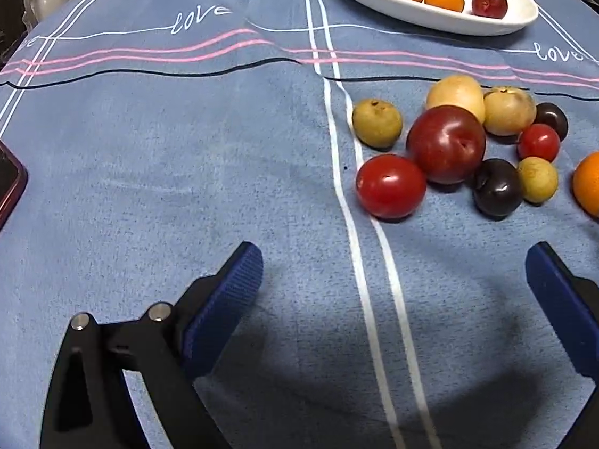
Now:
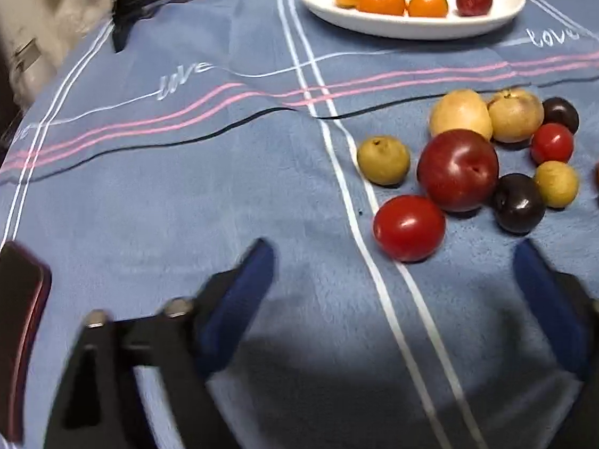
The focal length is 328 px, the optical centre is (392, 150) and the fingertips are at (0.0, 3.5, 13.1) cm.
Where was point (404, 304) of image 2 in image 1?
[373, 256]
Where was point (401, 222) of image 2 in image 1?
[384, 177]
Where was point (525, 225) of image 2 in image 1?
[501, 209]
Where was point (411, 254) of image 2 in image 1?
[387, 211]
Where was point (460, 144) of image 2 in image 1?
[453, 118]
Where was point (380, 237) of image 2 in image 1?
[361, 188]
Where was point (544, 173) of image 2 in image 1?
[527, 165]
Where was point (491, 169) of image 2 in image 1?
[478, 148]
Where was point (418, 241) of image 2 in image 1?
[397, 200]
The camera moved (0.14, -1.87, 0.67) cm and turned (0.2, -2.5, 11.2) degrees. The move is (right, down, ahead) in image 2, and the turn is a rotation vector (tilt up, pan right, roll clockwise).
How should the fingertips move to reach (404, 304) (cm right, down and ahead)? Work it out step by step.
Match in image 1: (373, 256)
Lens distortion: too large to triangulate
Estimated depth ≈ 12.8 cm
Right of the camera ≈ 0.5 cm
Down from the camera ≈ 6.5 cm
From the fingertips = (right, down, depth) - fingertips = (0.5, 6.5, 12.8) - (0.0, 3.5, 13.1) = (0.5, 3.0, -0.3) cm
Between the fingers? no
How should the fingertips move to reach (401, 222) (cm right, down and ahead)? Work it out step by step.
Match in image 1: (384, 177)
Lens distortion: small
With the camera's turn undone = (384, 177) rotated by (-0.2, 2.5, -11.2) degrees = (404, 178)
Parallax in y = 178 - 222 = -44 px
Pixels from centre = 178 - 150 = 28 px
Depth = (focal length · move down - pixels from centre · move ahead) / parallax = (328 · (-1.87) - 28 · 0.67) / (-44) = (-613.36 - 18.76) / (-44) = -632.12 / (-44) = 14.4 cm
Right of the camera = (x - centre x) · depth / focal length = (401 - 392) · 14.4 / 328 = 0.4 cm
Down from the camera = (y - centre y) · depth / focal length = (222 - 150) · 14.4 / 328 = 3.2 cm
From the fingertips = (right, down, depth) - fingertips = (0.4, 3.2, 14.4) - (0.0, 3.5, 13.1) = (0.4, -0.3, 1.3) cm
Between the fingers? maybe
